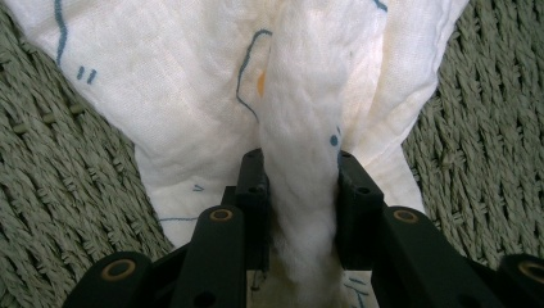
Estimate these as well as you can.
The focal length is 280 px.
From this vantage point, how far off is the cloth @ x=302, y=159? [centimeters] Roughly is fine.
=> 8 cm
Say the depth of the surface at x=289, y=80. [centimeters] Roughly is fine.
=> 8 cm
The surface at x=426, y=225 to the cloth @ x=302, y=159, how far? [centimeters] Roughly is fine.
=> 4 cm
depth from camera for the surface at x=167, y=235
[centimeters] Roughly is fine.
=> 10 cm
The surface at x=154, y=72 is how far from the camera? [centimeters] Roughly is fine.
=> 9 cm
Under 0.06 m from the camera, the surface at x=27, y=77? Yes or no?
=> No
